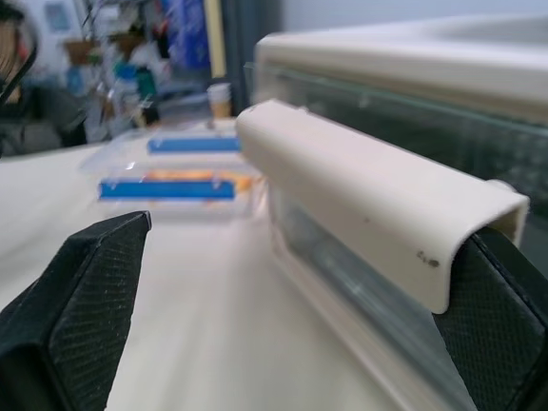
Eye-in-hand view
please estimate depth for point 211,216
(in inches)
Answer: 17.0
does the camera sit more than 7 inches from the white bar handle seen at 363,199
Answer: no
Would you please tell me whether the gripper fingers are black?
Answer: Yes, they are black.
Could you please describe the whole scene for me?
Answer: Two black gripper fingers reach in over a pale tabletop, and the right one is at a curved white piece on the front of a white appliance with a clear panel. Further back on the table are clear containers with blue strips along their edges. The background is blurry and cluttered, with a cup and various other items.
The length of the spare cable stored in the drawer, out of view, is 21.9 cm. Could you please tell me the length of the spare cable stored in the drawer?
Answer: 21.9 cm
